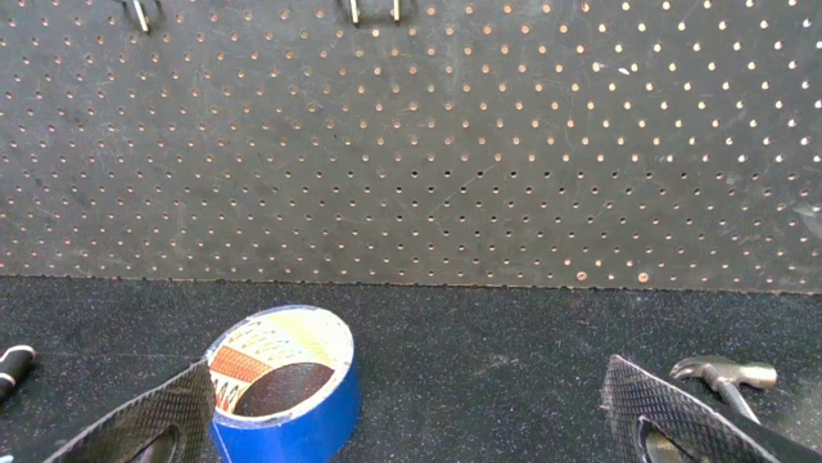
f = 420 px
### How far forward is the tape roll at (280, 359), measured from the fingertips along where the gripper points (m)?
0.145 m

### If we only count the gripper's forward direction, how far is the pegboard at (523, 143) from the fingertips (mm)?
234 mm

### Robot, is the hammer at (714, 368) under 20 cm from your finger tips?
no

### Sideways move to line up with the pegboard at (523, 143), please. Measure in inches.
3.2 in to the right

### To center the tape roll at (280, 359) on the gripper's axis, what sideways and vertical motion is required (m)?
0.093 m to the left and 0.143 m down

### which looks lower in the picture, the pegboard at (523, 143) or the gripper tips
the gripper tips

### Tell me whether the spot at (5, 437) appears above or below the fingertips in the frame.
below

